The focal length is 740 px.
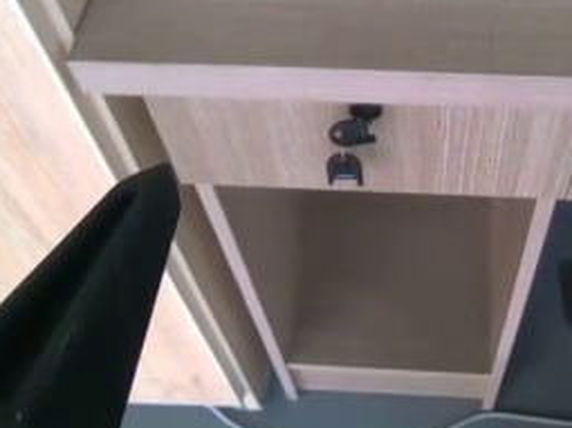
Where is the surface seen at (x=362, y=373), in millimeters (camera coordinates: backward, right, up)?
(-918, 97, -200)

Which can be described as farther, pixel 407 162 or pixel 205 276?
pixel 205 276

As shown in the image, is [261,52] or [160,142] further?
[160,142]

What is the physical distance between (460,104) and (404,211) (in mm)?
613

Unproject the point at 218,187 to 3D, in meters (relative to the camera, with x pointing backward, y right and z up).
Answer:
(-0.601, -0.051, 0.020)

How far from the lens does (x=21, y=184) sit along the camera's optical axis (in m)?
0.565

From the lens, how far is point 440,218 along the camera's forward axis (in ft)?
3.318

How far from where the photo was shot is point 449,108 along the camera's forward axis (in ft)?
1.458

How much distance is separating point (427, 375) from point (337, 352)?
11.5cm

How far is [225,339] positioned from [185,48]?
437 mm

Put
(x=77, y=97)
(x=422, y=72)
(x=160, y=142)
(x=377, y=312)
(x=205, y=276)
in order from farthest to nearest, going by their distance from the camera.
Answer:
(x=377, y=312)
(x=205, y=276)
(x=160, y=142)
(x=77, y=97)
(x=422, y=72)

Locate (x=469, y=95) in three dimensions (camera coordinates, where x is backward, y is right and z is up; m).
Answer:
(-0.410, 0.105, 0.067)

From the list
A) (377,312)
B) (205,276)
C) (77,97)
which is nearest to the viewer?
(77,97)

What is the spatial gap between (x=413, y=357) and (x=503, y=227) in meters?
0.221

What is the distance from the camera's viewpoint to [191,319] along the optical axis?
2.387ft

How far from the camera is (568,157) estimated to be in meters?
0.468

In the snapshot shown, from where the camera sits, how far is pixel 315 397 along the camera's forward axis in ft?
3.305

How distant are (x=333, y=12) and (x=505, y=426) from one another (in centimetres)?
69.7

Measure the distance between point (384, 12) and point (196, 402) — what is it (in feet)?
2.108

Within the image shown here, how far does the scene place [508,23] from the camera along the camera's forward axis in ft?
1.371

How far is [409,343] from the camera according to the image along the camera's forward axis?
920 millimetres

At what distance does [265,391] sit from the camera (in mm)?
982
